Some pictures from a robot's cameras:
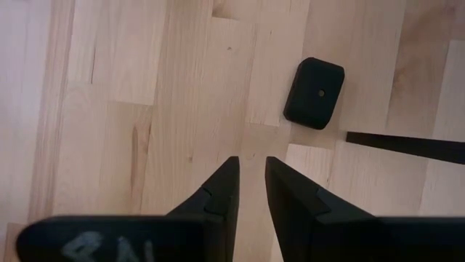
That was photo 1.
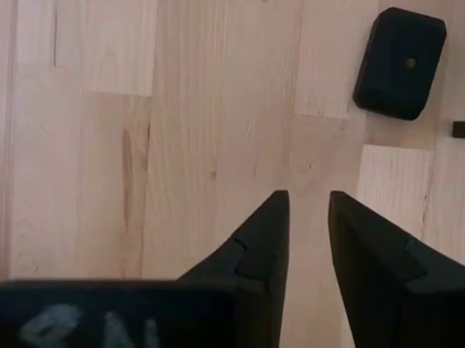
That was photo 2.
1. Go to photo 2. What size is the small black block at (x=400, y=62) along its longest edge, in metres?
roughly 0.063 meters
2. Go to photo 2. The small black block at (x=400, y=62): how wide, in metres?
roughly 0.043 meters
